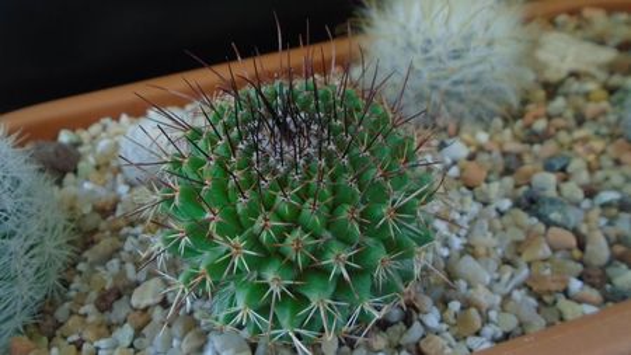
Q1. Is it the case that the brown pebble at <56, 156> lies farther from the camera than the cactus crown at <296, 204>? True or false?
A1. True

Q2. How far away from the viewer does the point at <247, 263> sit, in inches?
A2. 11.2 in

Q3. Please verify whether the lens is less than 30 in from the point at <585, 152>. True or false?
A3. True

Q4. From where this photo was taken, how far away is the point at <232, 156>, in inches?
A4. 11.5 in

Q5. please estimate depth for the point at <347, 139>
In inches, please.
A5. 11.7 in

